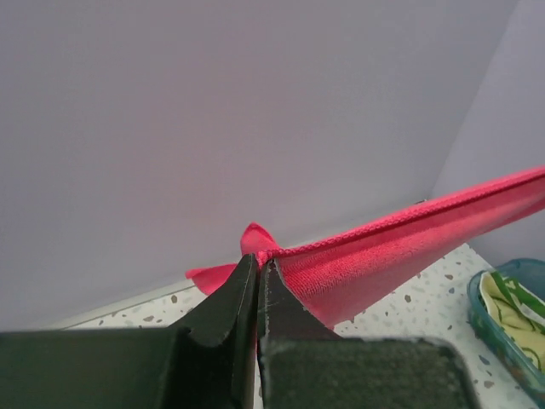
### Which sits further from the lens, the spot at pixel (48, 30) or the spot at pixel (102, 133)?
the spot at pixel (102, 133)

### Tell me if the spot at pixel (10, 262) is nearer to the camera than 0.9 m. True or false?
true

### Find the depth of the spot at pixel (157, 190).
0.576 m

